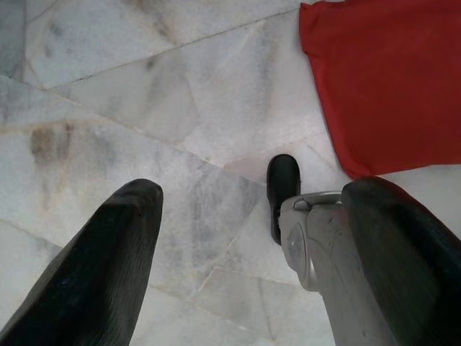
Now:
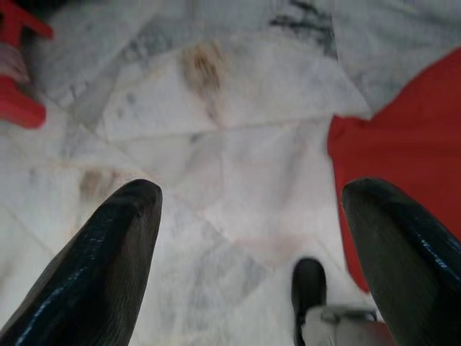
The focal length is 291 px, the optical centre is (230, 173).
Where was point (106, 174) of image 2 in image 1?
[58, 129]
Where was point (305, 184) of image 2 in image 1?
[284, 89]
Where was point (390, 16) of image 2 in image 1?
out of view
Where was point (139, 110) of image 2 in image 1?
[71, 43]
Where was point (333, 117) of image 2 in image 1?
[300, 7]
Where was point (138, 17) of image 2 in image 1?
out of view
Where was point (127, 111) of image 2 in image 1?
[56, 46]
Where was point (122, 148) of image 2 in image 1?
[66, 94]
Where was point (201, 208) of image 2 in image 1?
[179, 140]
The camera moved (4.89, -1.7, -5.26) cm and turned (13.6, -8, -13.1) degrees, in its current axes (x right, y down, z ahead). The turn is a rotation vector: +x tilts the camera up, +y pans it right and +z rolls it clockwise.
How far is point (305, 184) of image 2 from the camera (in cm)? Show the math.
Match in image 1: (284, 89)
Lens distortion: small
Without the rotation = (284, 89) rotated by (-13.6, 8, 13.1) degrees = (335, 177)
Disparity in x = 335 - 305 = 30 px
Pixels from centre = 335 - 230 = 105 px
Depth = (focal length * move right - pixels from centre * move ahead) / disparity = (291 * 4.89 - 105 * (-5.26)) / 30 = (1422.99 - (-552.3)) / 30 = 1975.29 / 30 = 65.8 cm
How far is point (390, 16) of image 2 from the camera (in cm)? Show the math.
Match in image 1: out of view, so can't triangulate
Depth ≈ 74.3 cm
